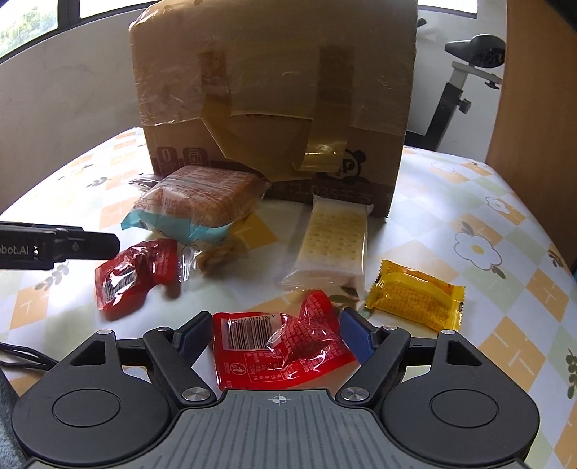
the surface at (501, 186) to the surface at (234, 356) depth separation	21 cm
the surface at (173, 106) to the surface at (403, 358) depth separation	16 cm
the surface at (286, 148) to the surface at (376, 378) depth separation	17 cm
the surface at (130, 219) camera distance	23 cm
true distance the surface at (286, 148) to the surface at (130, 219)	16 cm
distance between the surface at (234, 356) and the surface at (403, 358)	8 cm
